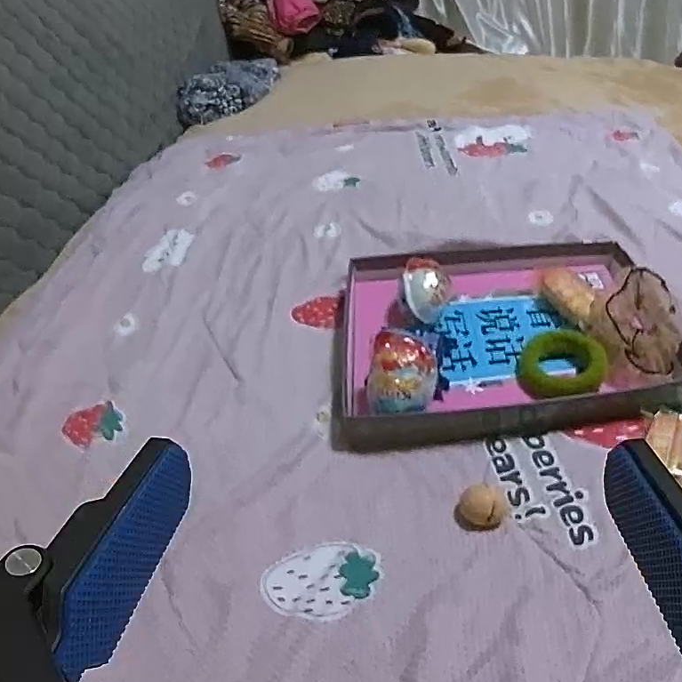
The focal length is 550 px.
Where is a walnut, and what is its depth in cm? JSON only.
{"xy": [482, 507], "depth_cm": 35.2}
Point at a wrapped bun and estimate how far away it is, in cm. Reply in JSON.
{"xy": [566, 292], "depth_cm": 53.7}
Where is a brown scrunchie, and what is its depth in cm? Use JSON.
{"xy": [642, 323], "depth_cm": 46.7}
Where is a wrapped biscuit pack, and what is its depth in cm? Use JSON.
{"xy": [673, 438], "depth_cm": 37.1}
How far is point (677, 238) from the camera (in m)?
0.65
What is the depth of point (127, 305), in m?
0.58
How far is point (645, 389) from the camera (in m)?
0.42
